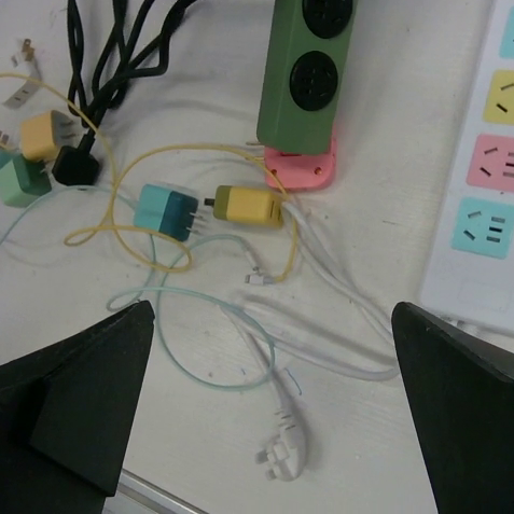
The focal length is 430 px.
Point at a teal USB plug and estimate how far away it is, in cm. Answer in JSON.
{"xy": [165, 211], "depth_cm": 35.7}
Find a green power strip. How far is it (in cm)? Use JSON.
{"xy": [311, 26], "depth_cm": 25.9}
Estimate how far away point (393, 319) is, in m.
0.15
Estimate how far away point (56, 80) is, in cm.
44.7
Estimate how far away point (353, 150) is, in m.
0.33
